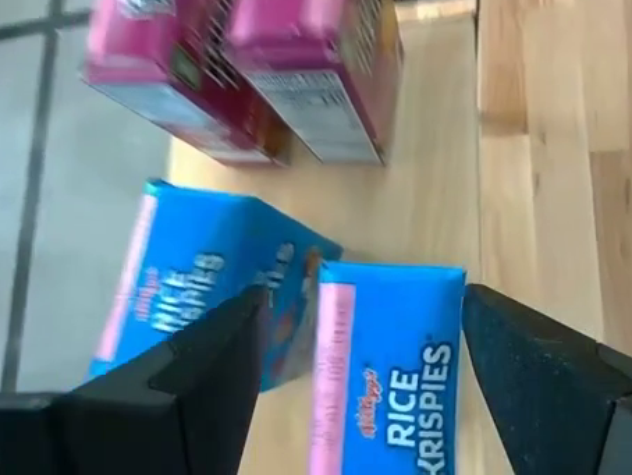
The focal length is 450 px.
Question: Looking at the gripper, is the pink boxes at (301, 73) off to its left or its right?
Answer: To reach the pink boxes at (301, 73), the hand has to go left.

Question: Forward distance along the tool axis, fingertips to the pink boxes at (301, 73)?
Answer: Looking down the gripper's axis, the fingertips are behind the pink boxes at (301, 73) by 7cm.

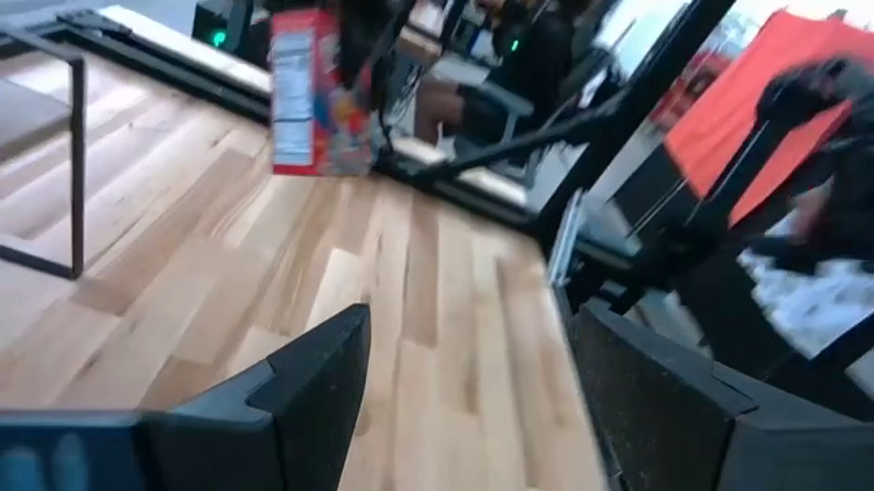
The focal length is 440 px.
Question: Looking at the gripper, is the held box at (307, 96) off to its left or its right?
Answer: To reach the held box at (307, 96), the hand has to go left.

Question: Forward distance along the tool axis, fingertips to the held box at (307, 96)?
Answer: Looking down the gripper's axis, the fingertips are behind the held box at (307, 96) by 25cm.

